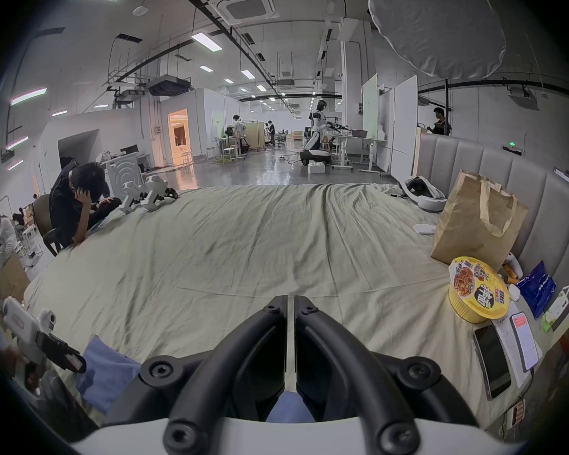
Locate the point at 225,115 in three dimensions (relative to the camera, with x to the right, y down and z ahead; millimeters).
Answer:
(-2345, -4385, 5993)

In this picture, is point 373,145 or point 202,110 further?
point 202,110

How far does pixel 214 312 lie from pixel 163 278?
0.187 meters

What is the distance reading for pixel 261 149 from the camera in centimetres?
633.8

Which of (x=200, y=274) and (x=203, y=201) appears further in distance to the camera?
(x=203, y=201)

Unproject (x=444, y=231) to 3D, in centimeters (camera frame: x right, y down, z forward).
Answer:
(39.9, 1.2, 33.5)

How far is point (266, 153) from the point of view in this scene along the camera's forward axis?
6047 millimetres

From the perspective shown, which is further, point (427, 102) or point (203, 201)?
point (427, 102)

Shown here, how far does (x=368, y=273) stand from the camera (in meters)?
0.378

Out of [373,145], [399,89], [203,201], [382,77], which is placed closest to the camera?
[203,201]

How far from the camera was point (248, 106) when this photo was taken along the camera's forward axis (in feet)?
19.298

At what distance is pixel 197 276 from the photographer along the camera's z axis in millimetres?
387

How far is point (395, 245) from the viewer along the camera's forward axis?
1.493 ft

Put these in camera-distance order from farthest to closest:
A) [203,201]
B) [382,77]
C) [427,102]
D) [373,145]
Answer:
[427,102], [382,77], [373,145], [203,201]

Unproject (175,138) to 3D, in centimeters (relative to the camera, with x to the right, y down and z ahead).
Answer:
(-450.3, -358.8, 596.5)

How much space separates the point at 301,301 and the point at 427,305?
1.157ft

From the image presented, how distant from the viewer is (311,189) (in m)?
0.900

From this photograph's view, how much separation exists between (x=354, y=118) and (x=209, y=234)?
5.751 m

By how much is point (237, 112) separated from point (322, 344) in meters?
7.614

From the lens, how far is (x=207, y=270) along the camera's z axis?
1.335ft

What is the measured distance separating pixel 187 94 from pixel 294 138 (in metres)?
4.662

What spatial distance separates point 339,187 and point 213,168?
4685 mm

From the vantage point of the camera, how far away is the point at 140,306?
0.293 m
